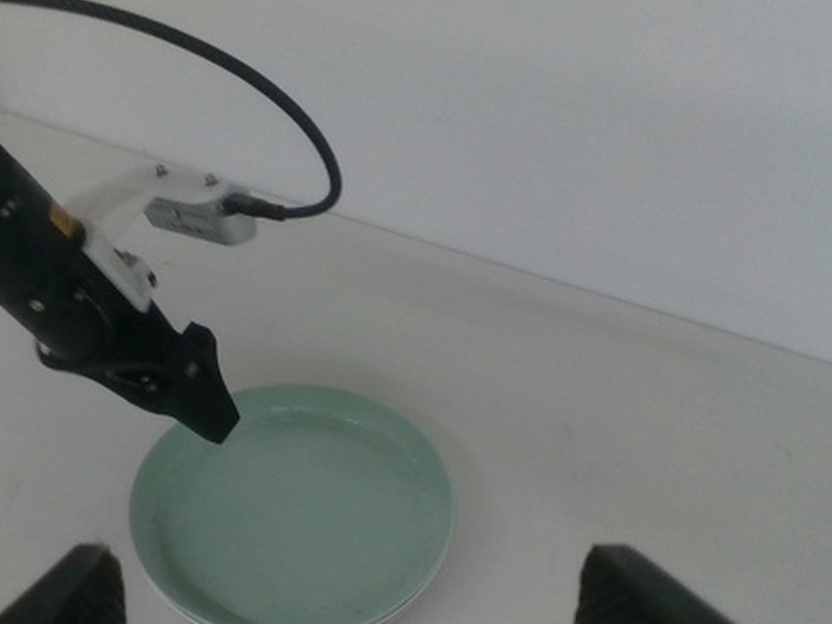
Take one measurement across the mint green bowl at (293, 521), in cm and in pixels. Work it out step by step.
Real size ≈ 17.9 cm
Edges: (159, 587), (430, 447)
Size in the image = √((430 - 159)² + (587 - 447)²) = 305 px
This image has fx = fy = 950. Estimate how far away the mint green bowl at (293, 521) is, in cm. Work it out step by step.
Depth = focal length · real size / size in the image = 950 · 17.9 / 305 = 55.8 cm
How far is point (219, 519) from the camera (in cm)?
56.0
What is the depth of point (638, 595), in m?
0.10
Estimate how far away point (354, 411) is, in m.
0.60
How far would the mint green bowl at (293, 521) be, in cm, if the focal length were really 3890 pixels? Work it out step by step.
Depth = focal length · real size / size in the image = 3890 · 17.9 / 305 = 228.3 cm
